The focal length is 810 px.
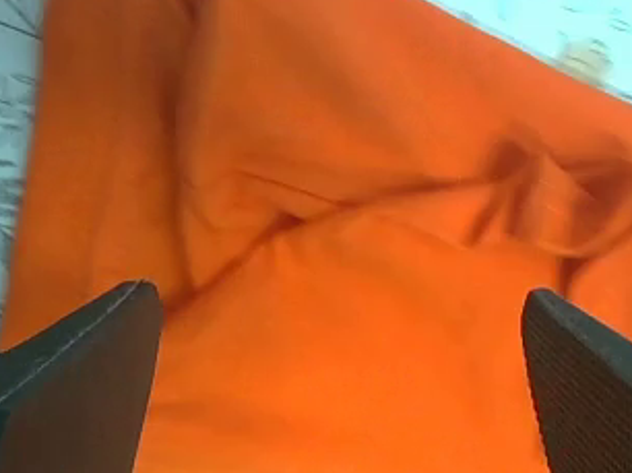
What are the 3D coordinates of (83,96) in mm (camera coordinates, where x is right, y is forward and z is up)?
(-61, 214, 37)

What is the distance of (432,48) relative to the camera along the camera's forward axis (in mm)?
222

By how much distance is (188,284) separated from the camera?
0.232 metres

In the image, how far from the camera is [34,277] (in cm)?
22.9

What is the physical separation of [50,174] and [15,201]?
1.3 cm

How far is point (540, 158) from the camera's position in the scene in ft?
0.750

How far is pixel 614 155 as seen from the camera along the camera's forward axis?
0.775 ft

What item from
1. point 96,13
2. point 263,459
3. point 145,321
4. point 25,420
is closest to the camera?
point 25,420

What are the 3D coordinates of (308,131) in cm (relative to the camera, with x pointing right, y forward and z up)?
(-0.2, 21.6, 2.8)

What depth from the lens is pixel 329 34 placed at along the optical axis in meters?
0.210

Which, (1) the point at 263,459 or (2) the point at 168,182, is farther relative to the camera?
(1) the point at 263,459

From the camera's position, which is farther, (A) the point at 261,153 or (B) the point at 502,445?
(B) the point at 502,445

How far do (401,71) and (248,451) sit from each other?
124 millimetres

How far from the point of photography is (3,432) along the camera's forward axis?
86 millimetres

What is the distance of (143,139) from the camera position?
8.62 inches

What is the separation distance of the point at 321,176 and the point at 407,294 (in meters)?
0.046

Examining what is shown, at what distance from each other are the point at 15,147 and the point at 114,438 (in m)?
0.118

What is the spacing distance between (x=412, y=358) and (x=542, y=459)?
6.4 cm

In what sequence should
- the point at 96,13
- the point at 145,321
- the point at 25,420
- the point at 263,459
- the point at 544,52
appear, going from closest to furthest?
the point at 25,420 → the point at 145,321 → the point at 96,13 → the point at 544,52 → the point at 263,459

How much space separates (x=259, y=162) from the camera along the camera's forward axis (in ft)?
0.709

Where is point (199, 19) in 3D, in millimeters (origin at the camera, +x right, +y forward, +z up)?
(-29, 201, 54)

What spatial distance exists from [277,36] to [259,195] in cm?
4.3
